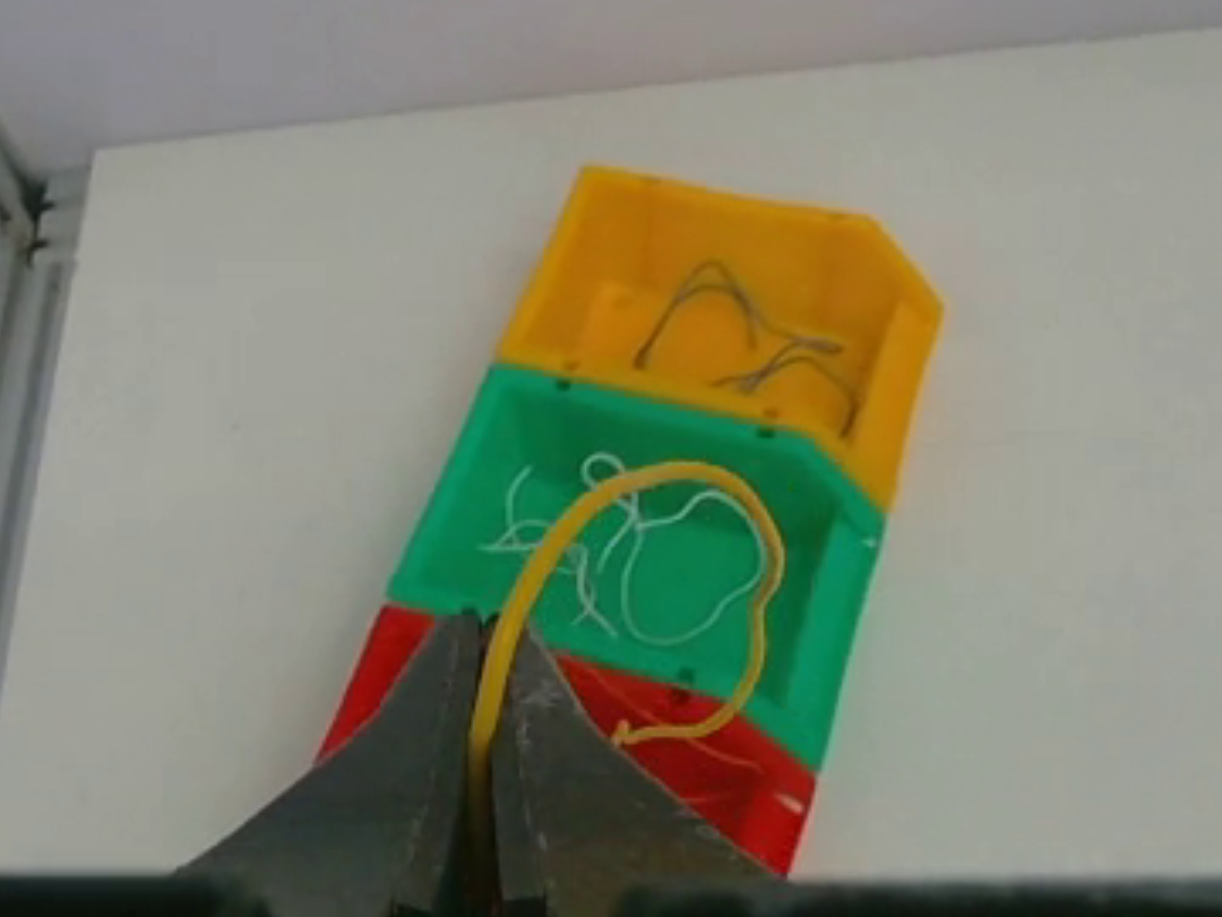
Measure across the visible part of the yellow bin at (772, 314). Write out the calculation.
Real size ≈ 18.1 cm
Opposite edges: (553, 237), (917, 379)
Apparent size = √((917 - 553)² + (379 - 237)²) = 391 px
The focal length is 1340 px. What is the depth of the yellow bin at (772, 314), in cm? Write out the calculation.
Depth = focal length × real size / apparent size = 1340 × 18.1 / 391 = 62.0 cm
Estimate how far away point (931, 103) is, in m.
0.739
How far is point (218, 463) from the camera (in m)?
0.674
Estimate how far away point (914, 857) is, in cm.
53.3
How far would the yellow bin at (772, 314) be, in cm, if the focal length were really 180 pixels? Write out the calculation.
Depth = focal length × real size / apparent size = 180 × 18.1 / 391 = 8.3 cm
